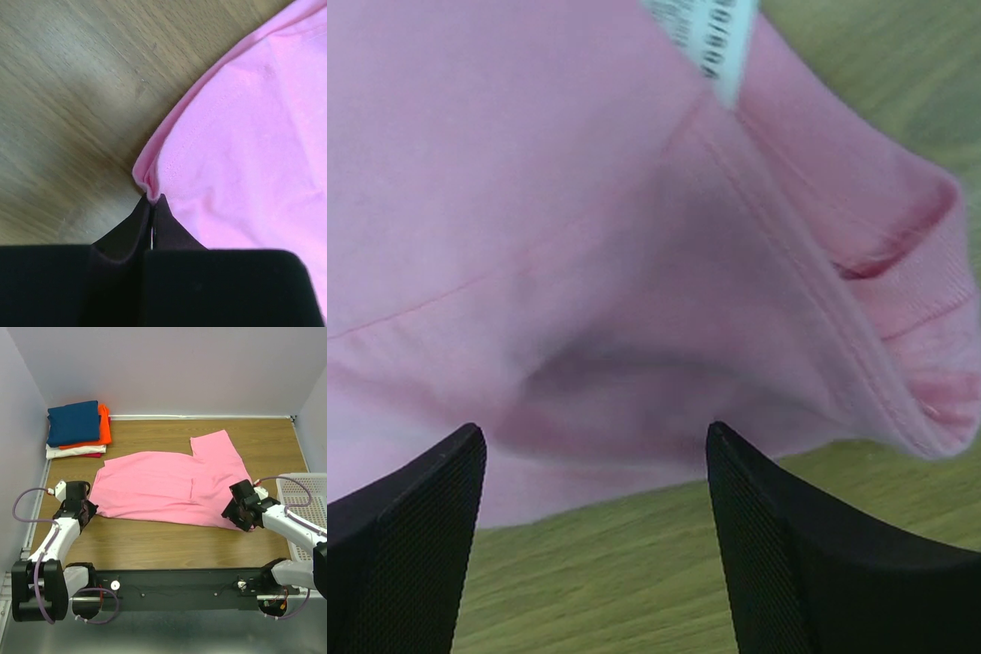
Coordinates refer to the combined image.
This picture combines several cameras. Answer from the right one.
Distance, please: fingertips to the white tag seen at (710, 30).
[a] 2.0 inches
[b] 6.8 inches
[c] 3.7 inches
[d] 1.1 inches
c
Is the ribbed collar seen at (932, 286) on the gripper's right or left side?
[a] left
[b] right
b
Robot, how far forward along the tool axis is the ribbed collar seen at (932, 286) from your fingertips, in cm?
1.1 centimetres
